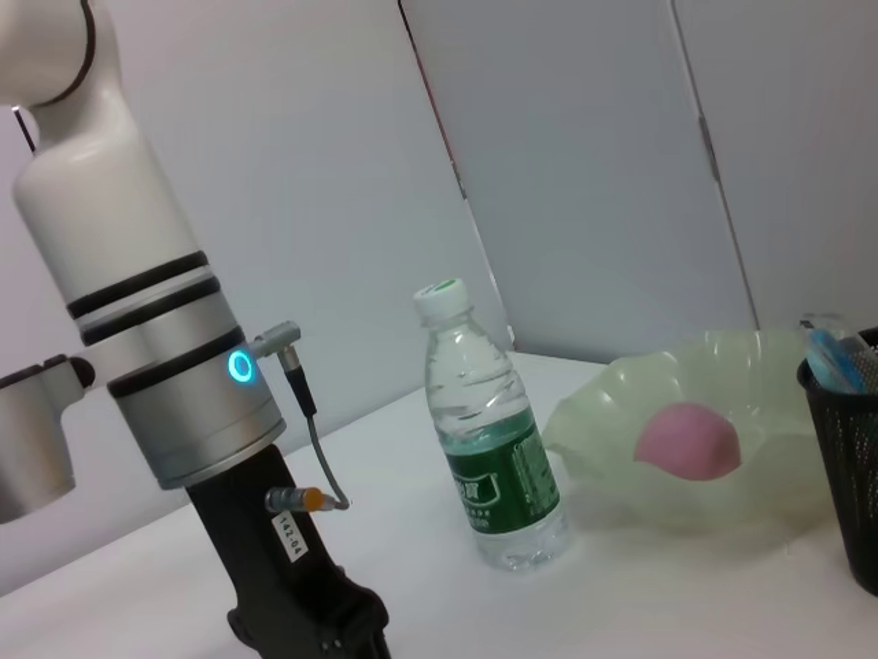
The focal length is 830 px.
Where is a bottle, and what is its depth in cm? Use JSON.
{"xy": [476, 398], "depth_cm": 48.3}
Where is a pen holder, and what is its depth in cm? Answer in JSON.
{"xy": [845, 418], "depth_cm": 35.6}
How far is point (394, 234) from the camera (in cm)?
92.9
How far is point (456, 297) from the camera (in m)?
0.48
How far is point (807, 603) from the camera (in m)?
0.39
